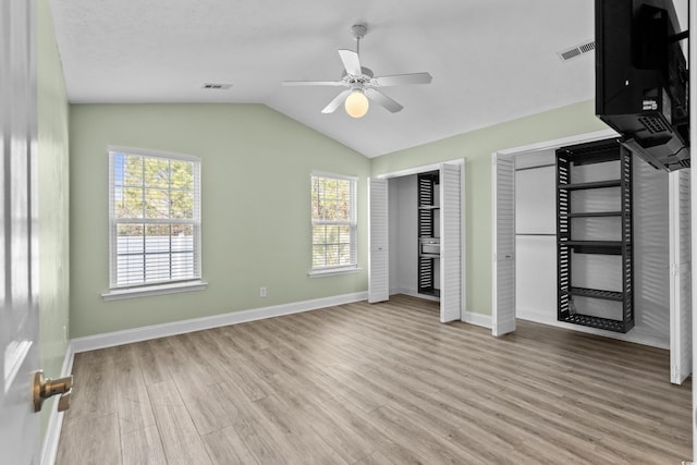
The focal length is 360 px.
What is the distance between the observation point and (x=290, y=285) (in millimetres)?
5125

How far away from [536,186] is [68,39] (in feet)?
16.2

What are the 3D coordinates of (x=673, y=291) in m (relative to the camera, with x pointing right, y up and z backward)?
(2.58, -0.47, -2.84)

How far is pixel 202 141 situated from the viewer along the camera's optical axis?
14.3ft

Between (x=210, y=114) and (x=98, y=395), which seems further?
(x=210, y=114)

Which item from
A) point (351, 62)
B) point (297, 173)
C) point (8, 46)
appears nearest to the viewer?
point (8, 46)

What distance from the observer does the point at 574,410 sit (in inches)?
94.9

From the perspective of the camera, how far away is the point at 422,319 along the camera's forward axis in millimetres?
4750

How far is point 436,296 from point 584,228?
2413mm

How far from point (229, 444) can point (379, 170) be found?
4692 mm

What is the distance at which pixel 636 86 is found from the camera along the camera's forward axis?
0.88m

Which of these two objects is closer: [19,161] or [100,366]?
[19,161]

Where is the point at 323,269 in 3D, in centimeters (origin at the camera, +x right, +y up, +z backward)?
(-38, -57, -551)

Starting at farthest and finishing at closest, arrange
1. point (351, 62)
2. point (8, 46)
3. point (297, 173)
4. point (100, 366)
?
point (297, 173)
point (100, 366)
point (351, 62)
point (8, 46)

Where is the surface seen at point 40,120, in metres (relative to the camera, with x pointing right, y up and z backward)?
(-1.57, 0.57, -1.83)

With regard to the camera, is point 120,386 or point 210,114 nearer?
point 120,386

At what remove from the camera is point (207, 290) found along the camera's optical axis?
4.40 meters

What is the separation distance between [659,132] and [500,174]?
3124 millimetres

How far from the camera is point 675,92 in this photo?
1.04 m

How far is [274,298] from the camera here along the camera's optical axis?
4973 millimetres

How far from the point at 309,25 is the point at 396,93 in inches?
57.8

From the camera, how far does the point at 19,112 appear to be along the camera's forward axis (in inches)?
25.0

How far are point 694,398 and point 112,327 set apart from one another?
450 centimetres
